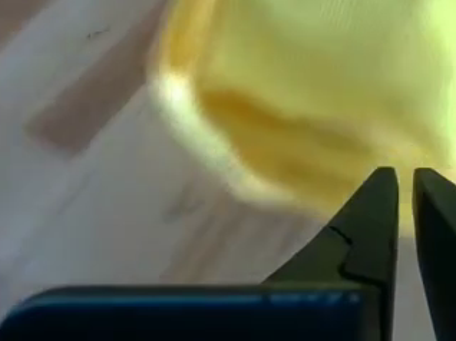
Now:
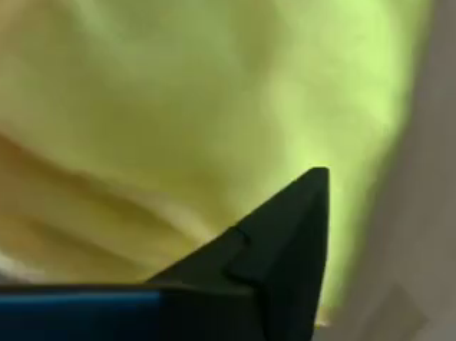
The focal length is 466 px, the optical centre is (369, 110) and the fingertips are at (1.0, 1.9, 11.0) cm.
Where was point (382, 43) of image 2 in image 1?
out of view
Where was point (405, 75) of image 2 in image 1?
out of view
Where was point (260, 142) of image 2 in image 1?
[428, 63]
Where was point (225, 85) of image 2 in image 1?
[388, 21]
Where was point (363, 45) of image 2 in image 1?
out of view
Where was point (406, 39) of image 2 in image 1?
out of view
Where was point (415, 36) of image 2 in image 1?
out of view
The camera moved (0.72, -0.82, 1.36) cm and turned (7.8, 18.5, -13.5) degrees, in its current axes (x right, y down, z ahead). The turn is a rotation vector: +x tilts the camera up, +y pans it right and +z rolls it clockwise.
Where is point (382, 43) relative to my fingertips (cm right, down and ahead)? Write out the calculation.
Same point in image 1: out of view, so can't triangulate
Depth ≈ 24.2 cm
Right of the camera = (x - centre x) × depth / focal length = (382 - 369) × 24.2 / 466 = 0.7 cm
Down from the camera = (y - centre y) × depth / focal length = (43 - 110) × 24.2 / 466 = -3.5 cm
From the fingertips = (right, down, depth) - fingertips = (0.7, -3.5, 24.2) - (1.0, 1.9, 11.0) = (-0.3, -5.4, 13.2) cm
Would the fingertips close on that exact spot? no
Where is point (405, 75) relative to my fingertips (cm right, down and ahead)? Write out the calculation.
Same point in image 1: out of view, so can't triangulate
Depth ≈ 25.0 cm
Right of the camera = (x - centre x) × depth / focal length = (405 - 369) × 25.0 / 466 = 1.9 cm
Down from the camera = (y - centre y) × depth / focal length = (75 - 110) × 25.0 / 466 = -1.9 cm
From the fingertips = (right, down, depth) - fingertips = (1.9, -1.9, 25.0) - (1.0, 1.9, 11.0) = (0.9, -3.8, 14.0) cm
Would the fingertips close on that exact spot? no
